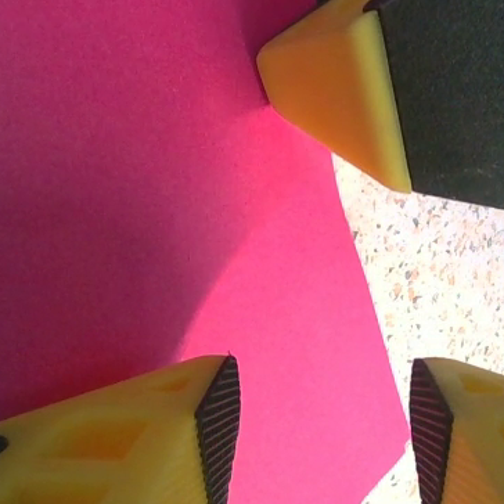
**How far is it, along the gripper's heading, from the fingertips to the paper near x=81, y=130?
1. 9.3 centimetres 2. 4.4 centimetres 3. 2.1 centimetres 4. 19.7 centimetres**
3. 2.1 centimetres

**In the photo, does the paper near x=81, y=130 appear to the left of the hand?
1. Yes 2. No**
1. Yes

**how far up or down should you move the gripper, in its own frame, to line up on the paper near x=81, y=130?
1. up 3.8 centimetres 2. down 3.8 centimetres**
1. up 3.8 centimetres

